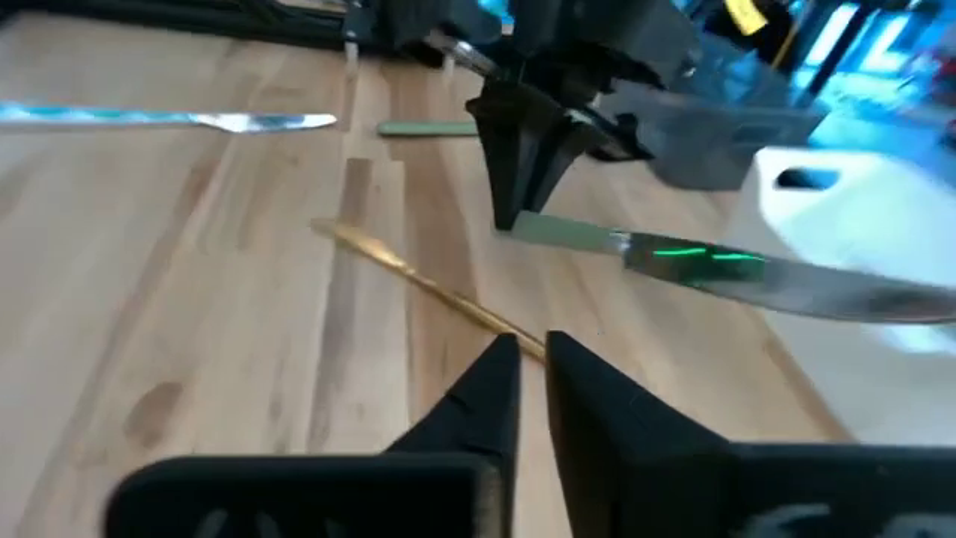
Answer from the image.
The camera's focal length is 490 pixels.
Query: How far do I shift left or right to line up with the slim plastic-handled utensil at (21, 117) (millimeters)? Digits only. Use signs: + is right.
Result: -338
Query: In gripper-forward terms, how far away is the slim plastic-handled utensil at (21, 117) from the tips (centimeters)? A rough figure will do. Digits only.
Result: 25
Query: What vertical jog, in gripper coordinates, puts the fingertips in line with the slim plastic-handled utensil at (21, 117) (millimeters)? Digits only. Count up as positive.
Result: 38
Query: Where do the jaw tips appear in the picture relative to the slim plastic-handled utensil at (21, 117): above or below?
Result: below
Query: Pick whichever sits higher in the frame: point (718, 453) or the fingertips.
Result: the fingertips
